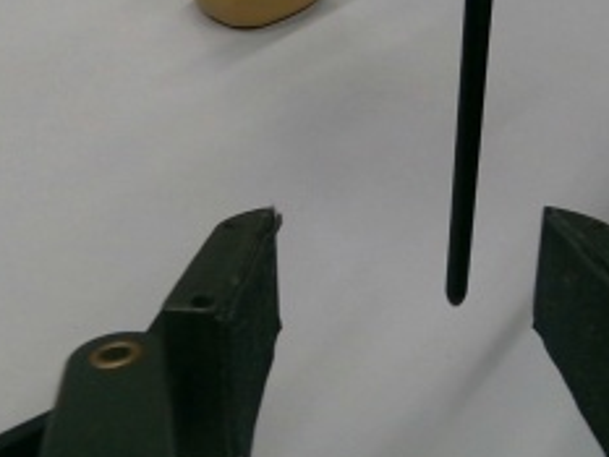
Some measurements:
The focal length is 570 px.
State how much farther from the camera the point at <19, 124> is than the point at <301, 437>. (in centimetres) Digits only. 10.7
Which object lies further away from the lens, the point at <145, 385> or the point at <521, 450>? point at <521, 450>
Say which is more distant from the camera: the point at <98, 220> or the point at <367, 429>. point at <98, 220>
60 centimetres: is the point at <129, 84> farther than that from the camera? no
